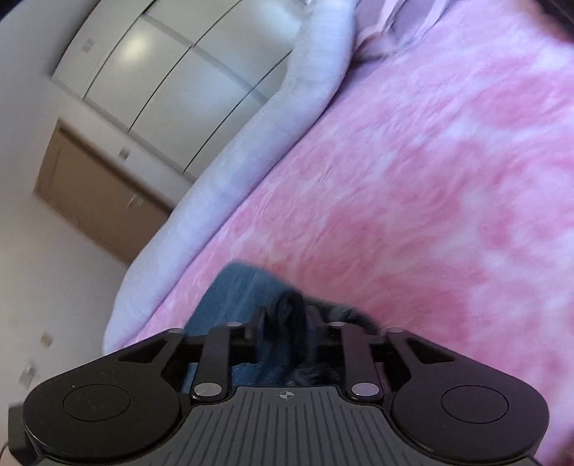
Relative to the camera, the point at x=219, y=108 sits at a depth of 1.77 m.
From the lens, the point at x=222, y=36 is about 1.45 m away.
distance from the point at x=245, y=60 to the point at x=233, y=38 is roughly 0.21 m
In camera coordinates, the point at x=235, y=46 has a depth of 1.50 m.
